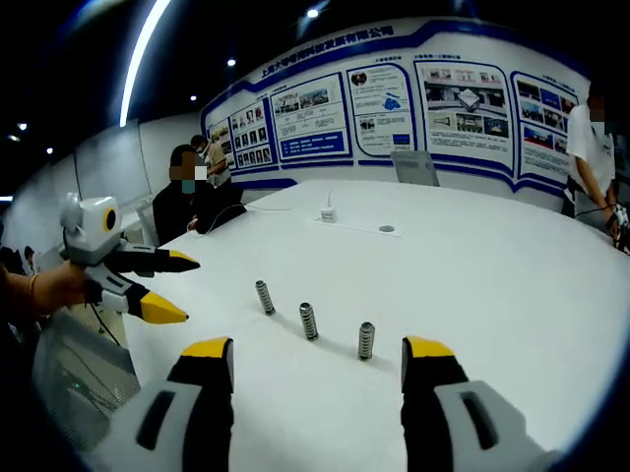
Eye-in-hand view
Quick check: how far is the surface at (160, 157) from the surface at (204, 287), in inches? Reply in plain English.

Best guess: 184.1in.

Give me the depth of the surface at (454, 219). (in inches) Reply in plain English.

20.2in or so.

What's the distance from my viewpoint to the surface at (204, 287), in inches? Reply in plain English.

The depth is 14.7in.

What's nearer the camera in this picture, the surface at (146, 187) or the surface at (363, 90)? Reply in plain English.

The closer one is the surface at (363, 90).

